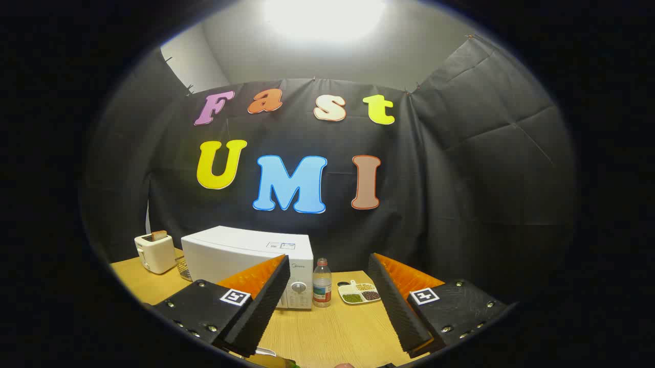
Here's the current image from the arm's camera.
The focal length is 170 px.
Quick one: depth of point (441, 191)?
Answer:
Point (441, 191) has a depth from the camera of 634 mm.
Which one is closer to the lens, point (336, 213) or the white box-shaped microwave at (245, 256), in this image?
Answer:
When point (336, 213) and the white box-shaped microwave at (245, 256) are compared by distance to the camera, the closer is the white box-shaped microwave at (245, 256).
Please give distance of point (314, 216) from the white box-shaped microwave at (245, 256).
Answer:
The actual distance between point (314, 216) and the white box-shaped microwave at (245, 256) is close to 452 mm.
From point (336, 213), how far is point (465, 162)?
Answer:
The vector from point (336, 213) to point (465, 162) has a length of 642 mm.
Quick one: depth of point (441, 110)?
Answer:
In this image, the depth of point (441, 110) is roughly 617 mm.
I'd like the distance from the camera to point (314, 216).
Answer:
From the lens, point (314, 216) is about 771 mm away.
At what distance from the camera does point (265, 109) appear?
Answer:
In camera coordinates, point (265, 109) has a depth of 841 mm.
